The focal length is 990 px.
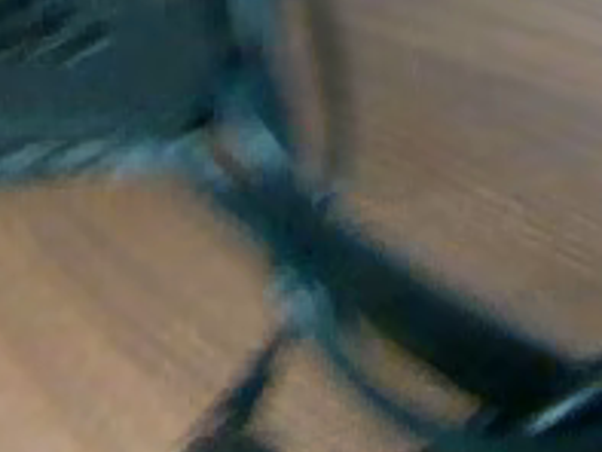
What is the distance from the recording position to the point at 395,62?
0.66 metres

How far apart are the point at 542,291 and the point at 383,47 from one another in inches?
10.52

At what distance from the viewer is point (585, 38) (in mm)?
601

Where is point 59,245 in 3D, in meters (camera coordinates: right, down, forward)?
(-0.158, 0.012, 0.654)

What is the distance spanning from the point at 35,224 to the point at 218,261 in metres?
0.17

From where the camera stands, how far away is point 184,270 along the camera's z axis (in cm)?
58.6

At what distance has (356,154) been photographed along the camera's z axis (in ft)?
1.99

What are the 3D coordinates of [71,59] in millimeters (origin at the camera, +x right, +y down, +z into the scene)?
(-29, -21, 124)

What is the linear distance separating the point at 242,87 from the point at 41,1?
0.091ft

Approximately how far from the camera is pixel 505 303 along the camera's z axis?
476 millimetres

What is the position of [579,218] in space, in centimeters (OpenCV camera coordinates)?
(13.9, -0.5, 49.8)

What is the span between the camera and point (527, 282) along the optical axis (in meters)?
0.48

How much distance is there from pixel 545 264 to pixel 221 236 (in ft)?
0.66

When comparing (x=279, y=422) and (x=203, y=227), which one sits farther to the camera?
(x=203, y=227)

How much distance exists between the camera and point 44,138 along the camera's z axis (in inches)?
4.75

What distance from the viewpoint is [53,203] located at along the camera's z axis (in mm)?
696

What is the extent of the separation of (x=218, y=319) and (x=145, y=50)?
0.42m

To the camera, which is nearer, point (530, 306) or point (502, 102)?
point (530, 306)

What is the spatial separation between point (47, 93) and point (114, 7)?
0.047ft

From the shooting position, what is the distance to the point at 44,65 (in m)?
0.12
